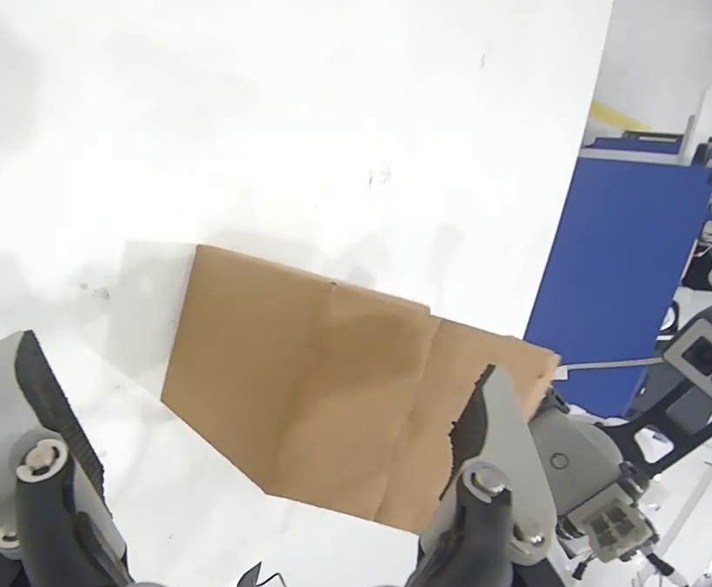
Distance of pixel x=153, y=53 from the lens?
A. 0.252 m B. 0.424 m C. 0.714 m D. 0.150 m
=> D. 0.150 m
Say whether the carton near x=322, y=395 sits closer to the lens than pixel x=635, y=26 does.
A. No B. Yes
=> B. Yes
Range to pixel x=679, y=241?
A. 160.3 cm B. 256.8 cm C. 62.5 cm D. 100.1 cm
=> D. 100.1 cm
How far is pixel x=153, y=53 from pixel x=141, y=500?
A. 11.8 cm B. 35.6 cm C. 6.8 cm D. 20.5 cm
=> D. 20.5 cm
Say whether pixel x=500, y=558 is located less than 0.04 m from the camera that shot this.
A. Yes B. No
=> B. No
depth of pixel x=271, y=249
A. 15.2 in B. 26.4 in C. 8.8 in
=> C. 8.8 in
